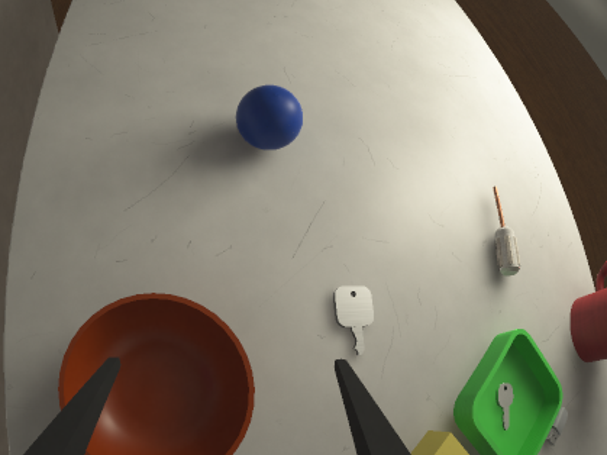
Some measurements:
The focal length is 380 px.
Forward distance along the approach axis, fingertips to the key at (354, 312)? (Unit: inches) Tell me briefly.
The key at (354, 312): 3.7 inches.
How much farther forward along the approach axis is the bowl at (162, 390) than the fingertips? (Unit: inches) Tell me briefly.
Around 1.8 inches to go.
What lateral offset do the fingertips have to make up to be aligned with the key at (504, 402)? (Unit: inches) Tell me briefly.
Looks like 8.2 inches to the right.
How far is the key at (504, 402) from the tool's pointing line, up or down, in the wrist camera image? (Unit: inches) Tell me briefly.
Shift 3.7 inches down to line up.
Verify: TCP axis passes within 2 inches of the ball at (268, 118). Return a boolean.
False
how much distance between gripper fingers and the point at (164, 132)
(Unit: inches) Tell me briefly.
I'd put it at 7.6 inches.
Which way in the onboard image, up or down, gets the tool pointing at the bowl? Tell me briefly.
The answer is down.
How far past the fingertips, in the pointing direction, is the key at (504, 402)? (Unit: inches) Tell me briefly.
About 2.5 inches, forward only.
